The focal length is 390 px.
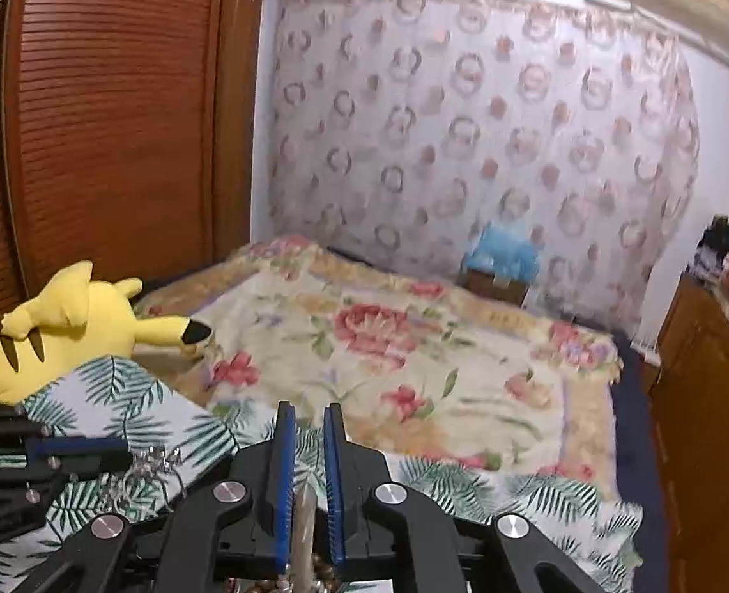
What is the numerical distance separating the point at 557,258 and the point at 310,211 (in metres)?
1.39

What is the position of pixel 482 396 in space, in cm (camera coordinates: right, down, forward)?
(28.9, 23.5, 90.6)

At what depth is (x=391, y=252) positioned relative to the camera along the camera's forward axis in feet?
7.06

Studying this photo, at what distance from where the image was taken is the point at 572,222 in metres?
1.73

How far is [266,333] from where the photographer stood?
101.3 centimetres

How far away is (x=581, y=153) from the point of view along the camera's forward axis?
62.83 inches

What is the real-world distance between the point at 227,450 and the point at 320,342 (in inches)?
26.91

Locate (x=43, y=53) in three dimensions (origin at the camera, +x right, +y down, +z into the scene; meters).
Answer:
(-0.706, -0.590, 0.547)

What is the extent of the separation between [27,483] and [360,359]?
34.47 inches

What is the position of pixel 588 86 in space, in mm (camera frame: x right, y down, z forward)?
(1093, -989, 1455)

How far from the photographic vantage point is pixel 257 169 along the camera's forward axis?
7.443 ft

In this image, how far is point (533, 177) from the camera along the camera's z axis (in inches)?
68.76

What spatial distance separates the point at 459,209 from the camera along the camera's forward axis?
1939 mm

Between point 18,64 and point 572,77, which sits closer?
point 18,64

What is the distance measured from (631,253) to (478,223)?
823 millimetres

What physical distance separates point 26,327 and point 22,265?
0.30 meters

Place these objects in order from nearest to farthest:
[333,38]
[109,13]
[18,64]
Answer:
[18,64]
[109,13]
[333,38]

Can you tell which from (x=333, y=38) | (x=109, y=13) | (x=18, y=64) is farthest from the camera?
(x=333, y=38)

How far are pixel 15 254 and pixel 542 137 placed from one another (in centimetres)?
207.8

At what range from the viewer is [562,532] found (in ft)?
1.55

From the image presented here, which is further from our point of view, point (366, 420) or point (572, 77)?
point (572, 77)

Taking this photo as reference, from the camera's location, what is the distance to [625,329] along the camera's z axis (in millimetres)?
1727

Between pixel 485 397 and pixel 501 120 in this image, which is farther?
pixel 501 120
